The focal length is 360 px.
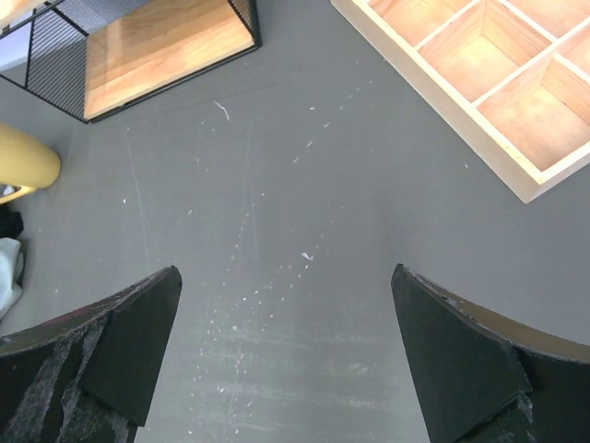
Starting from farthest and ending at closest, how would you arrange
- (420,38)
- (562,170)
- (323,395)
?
(420,38) → (323,395) → (562,170)

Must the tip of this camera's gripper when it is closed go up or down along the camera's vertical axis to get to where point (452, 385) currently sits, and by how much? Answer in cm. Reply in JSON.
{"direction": "down", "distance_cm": 2.3}

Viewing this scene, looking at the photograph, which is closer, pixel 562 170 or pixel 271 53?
pixel 562 170

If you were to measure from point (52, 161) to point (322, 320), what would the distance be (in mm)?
469

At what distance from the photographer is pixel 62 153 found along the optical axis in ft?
1.824

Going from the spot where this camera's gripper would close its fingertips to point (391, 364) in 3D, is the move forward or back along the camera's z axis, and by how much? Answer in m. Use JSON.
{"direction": "forward", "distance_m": 0.165}

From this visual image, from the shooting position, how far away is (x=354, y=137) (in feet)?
1.227

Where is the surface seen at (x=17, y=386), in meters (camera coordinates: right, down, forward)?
(-0.047, 0.027, 0.061)

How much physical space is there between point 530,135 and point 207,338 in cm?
36.6

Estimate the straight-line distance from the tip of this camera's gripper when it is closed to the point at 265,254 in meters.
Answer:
0.237

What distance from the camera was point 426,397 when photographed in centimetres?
11.3

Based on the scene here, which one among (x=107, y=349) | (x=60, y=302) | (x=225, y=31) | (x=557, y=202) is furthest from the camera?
(x=60, y=302)

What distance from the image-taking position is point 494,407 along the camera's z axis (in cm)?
7.6

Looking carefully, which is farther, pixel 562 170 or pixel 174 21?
pixel 174 21

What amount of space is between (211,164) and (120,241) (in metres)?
0.161

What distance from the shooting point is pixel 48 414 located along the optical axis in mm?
68

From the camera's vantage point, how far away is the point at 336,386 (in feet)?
1.074

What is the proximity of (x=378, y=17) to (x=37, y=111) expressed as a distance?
58.3 centimetres

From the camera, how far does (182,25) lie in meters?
0.492

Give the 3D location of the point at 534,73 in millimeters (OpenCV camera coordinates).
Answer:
(191, -121, 285)

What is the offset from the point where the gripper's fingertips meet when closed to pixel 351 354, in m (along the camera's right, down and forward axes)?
(0.055, 0.098, 0.179)

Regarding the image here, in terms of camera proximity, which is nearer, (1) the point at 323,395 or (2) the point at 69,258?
(1) the point at 323,395

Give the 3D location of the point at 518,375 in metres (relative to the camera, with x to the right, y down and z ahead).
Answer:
(0.043, 0.029, 0.068)

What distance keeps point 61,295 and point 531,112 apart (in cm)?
58.8

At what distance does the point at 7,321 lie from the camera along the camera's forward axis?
521mm

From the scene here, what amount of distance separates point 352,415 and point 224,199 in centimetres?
25.9

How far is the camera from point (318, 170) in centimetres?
38.1
